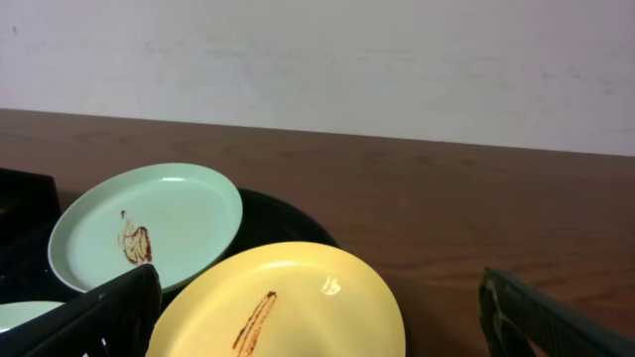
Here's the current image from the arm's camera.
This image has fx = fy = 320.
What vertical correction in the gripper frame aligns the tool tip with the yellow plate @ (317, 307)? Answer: 13.1 cm down
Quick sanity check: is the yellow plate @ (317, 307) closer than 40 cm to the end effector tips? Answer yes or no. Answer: yes
